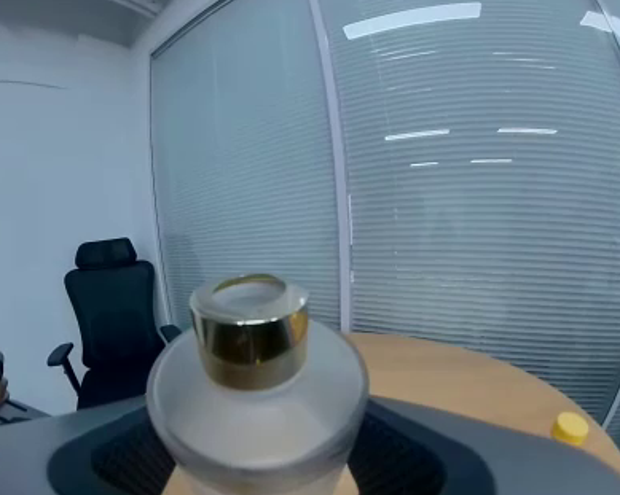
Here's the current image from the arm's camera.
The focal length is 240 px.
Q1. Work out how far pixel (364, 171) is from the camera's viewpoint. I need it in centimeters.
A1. Estimated at 79.9 cm.

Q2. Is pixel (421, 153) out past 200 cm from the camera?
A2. No

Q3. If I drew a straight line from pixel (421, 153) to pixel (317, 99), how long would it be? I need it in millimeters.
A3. About 403 mm.

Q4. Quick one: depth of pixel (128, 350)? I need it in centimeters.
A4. Estimated at 101.4 cm.

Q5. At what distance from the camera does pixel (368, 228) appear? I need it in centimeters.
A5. It's roughly 81.1 cm from the lens.

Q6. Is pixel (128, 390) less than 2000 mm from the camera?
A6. Yes

